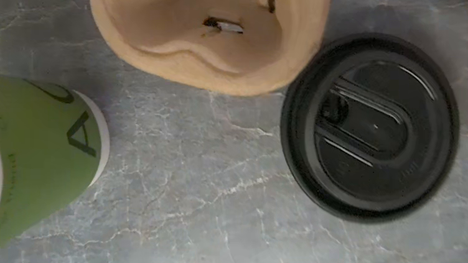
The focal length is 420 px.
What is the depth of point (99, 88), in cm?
25.0
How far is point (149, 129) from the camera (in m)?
0.25
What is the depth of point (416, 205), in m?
0.21
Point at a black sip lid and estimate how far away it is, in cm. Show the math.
Location: (371, 124)
Endpoints: (311, 197), (431, 60)
Size in the image = sqrt((431 - 311)^2 + (197 - 60)^2) = 182 px
Real size: about 8.5 cm
Depth = focal length * real size / size in the image = 420 * 8.5 / 182 = 19.6 cm
